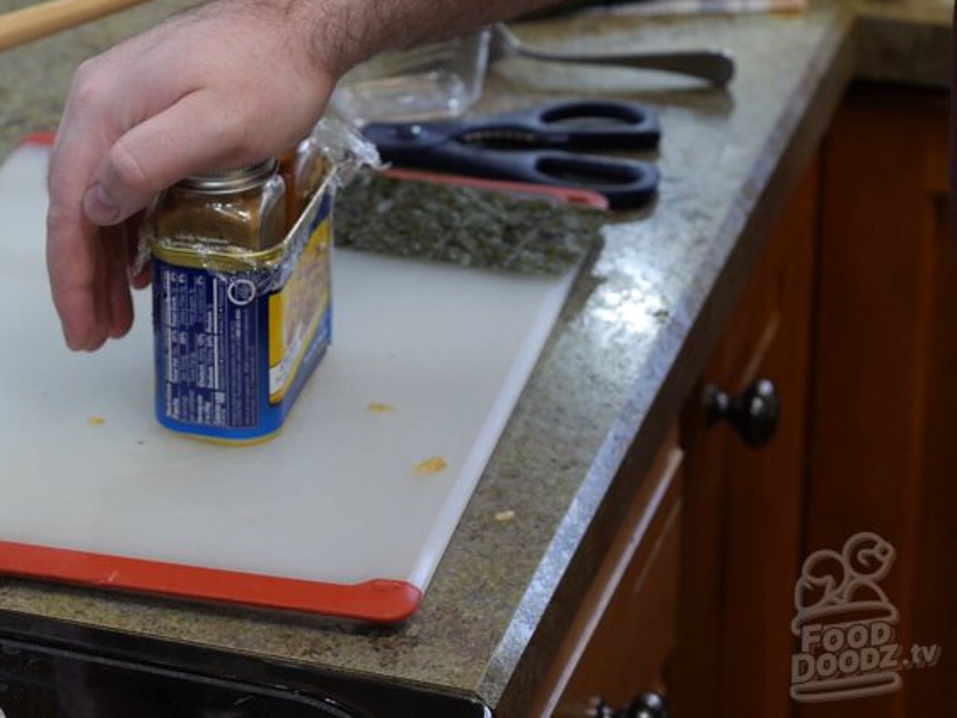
Question: Tell me how far it is between the white cutting board located at (127, 480) and the kitchen scissors located at (536, 149). Use feet. Round it.
Answer: 1

Question: Tell me how far it is between the surface at (226, 91) and the surface at (522, 212). Use feet. Round it.
Answer: 1

Question: From where this photo was taken, how far away is the surface at (439, 408)? Use feet. Round it.
Answer: 4

Question: Let me know the depth of the white cutting board. Use feet. Round it.
Answer: 4

Question: Give the depth of the kitchen scissors relative to the camera. Use feet. Round it.
Answer: 5

